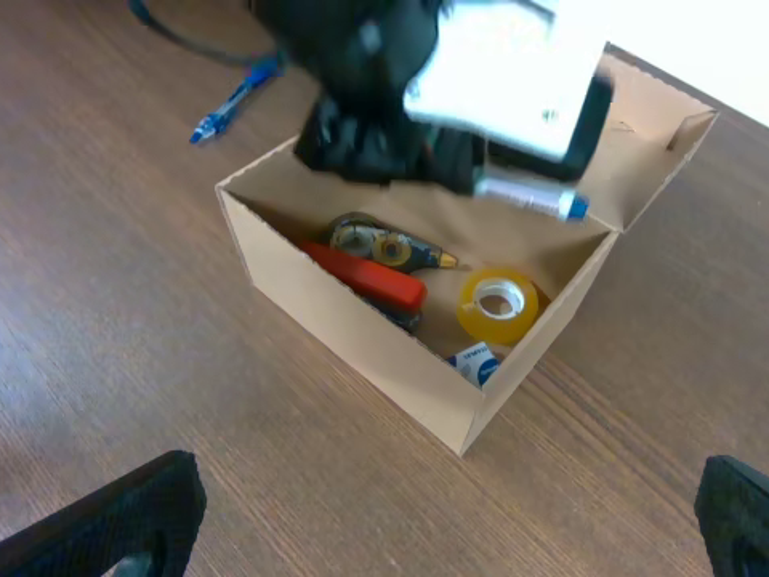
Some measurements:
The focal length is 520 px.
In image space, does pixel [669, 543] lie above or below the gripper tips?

below

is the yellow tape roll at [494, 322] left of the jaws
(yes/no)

no

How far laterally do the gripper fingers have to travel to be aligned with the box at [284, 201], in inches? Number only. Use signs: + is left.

4.4

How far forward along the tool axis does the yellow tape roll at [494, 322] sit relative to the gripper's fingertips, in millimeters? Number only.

244

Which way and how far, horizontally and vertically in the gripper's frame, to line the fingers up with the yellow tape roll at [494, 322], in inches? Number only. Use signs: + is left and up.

(-1.1, -3.9)

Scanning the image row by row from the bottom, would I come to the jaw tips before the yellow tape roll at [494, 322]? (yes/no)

yes

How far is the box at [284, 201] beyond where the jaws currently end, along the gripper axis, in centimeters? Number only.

26.2

